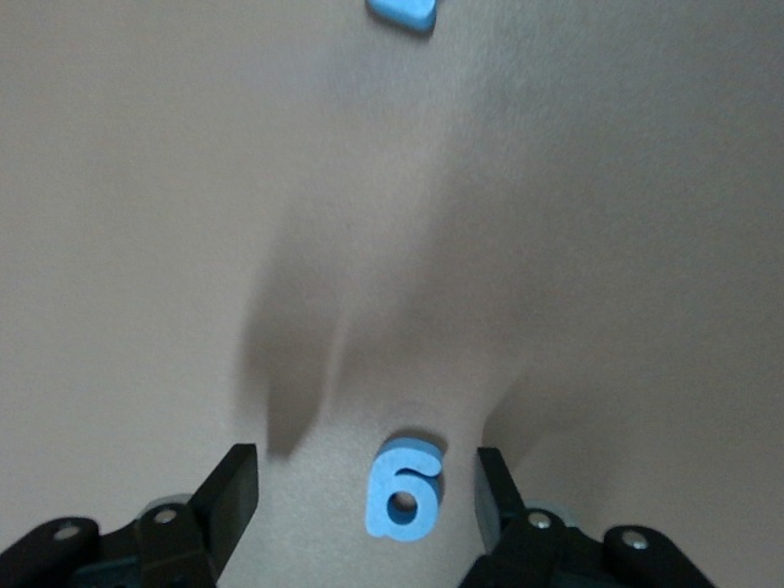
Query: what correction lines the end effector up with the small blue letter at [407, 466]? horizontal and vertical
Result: right: 0.014m / up: 0.009m
